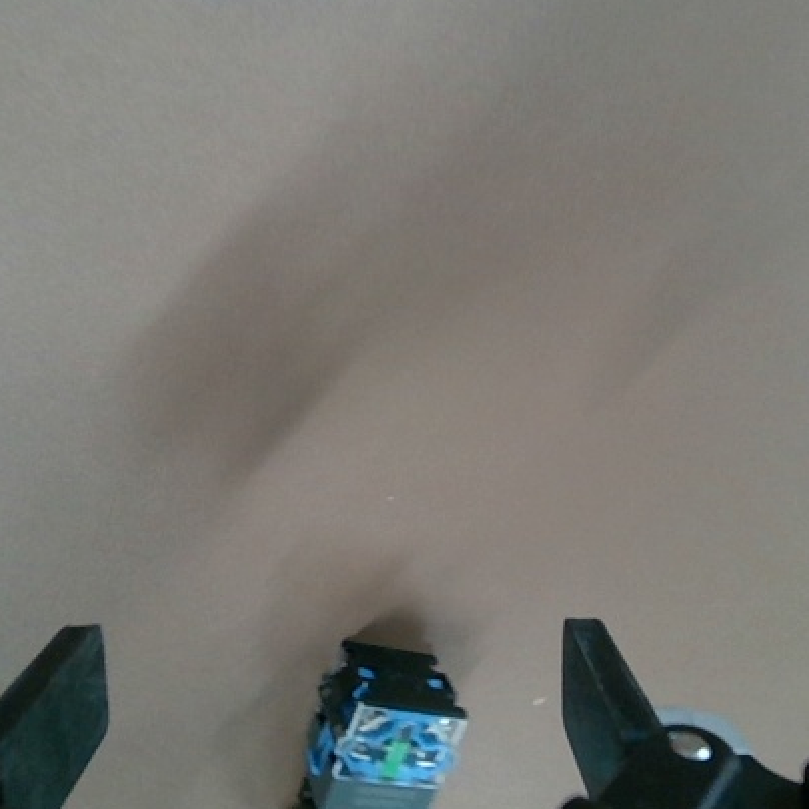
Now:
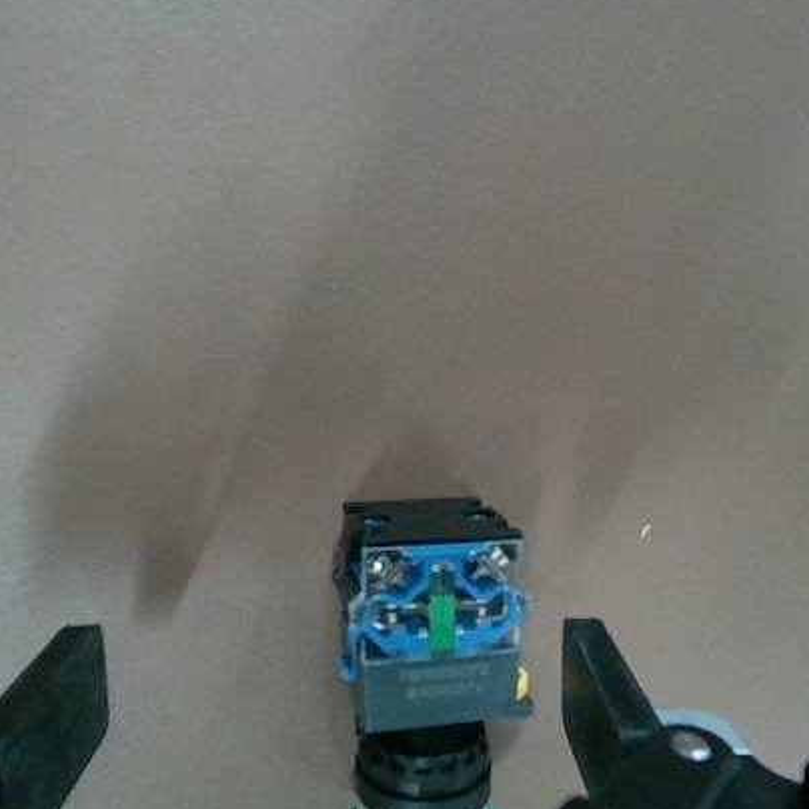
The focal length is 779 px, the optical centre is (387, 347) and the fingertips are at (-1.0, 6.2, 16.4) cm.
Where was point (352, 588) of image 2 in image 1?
[341, 723]
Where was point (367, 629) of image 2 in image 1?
[345, 755]
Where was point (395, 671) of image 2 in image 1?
[353, 786]
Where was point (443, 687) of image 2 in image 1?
[380, 801]
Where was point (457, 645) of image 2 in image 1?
[398, 776]
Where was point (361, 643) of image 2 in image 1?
[337, 760]
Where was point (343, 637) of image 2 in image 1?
[314, 735]
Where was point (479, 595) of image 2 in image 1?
[423, 745]
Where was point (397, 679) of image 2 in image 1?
[352, 791]
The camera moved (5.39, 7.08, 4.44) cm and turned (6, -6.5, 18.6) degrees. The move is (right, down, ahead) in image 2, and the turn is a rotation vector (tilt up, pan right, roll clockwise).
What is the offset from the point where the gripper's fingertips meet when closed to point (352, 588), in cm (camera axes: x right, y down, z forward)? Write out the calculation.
Same point in image 1: (341, 723)
Lens distortion: small
Corrected for the turn = (341, 723) rotated by (-6, 6.5, -18.6) degrees = (572, 812)
Disparity in y = 812 - 588 = 224 px
Pixels from centre = 812 - 347 = 465 px
Depth = (focal length × move down - pixels from centre × move ahead) / disparity = (779 × 7.08 - 465 × 4.44) / 224 = (5515.32 - 2064.6) / 224 = 3450.72 / 224 = 15.4 cm
Right of the camera = (x - centre x) × depth / focal length = (352 - 387) × 15.4 / 779 = -0.7 cm
Down from the camera = (y - centre y) × depth / focal length = (588 - 347) × 15.4 / 779 = 4.8 cm
Offset = (right, down, depth) - fingertips = (-0.7, 4.8, 15.4) - (-1.0, 6.2, 16.4) = (0.3, -1.4, -1.0) cm
If I closed now, would that point be between the fingertips? maybe
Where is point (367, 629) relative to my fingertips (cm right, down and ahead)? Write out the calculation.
Same point in image 1: (345, 755)
Lens distortion: small
Corrected for the turn = (345, 755) rotated by (-6, 6.5, -18.6) degrees = (588, 846)
Disparity in x = 588 - 367 = 221 px
Pixels from centre = 588 - 387 = 201 px
Depth = (focal length × move right - pixels from centre × move ahead) / disparity = (779 × 5.39 - 201 × 4.44) / 221 = (4198.81 - 892.44) / 221 = 3306.37 / 221 = 15.0 cm
Right of the camera = (x - centre x) × depth / focal length = (367 - 387) × 15.0 / 779 = -0.4 cm
Down from the camera = (y - centre y) × depth / focal length = (629 - 347) × 15.0 / 779 = 5.4 cm
Offset = (right, down, depth) - fingertips = (-0.4, 5.4, 15.0) - (-1.0, 6.2, 16.4) = (0.6, -0.8, -1.4) cm
If I closed now, would that point be between the fingertips? yes
